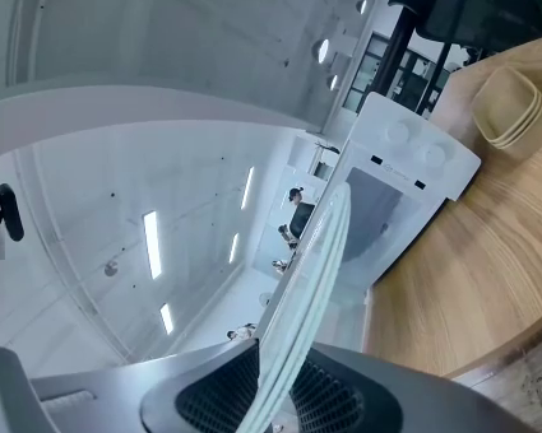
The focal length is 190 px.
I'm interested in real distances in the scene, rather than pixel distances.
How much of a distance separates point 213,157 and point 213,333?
4738mm

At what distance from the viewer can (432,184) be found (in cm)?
31.4

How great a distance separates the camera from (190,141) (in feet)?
10.908

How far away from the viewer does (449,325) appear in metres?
0.186

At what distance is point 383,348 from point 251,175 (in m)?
5.069

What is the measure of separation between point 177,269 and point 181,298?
1.096 metres

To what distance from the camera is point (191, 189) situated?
12.509ft

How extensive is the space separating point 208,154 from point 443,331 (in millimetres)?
4170

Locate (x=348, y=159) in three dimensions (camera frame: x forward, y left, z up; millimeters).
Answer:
(378, -157, 119)

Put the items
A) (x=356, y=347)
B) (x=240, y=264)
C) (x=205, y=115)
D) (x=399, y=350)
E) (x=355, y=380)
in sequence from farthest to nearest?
(x=240, y=264), (x=205, y=115), (x=356, y=347), (x=399, y=350), (x=355, y=380)

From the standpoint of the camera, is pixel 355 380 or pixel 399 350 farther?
pixel 399 350

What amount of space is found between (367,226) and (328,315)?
1.273 ft

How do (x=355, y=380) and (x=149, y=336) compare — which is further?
(x=149, y=336)

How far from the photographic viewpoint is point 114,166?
2.301 metres

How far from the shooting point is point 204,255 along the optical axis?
499.9 centimetres

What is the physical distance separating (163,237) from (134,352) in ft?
10.469

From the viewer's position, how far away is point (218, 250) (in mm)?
5520

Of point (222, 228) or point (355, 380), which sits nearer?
point (355, 380)

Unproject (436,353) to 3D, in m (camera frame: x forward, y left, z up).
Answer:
(0.177, -0.239, -0.187)

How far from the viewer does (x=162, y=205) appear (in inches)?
130.62

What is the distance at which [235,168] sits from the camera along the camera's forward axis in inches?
185.59

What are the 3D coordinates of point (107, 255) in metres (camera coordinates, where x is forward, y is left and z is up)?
(2.571, 2.650, -0.536)

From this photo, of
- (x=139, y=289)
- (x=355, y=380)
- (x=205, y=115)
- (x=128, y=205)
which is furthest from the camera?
(x=139, y=289)
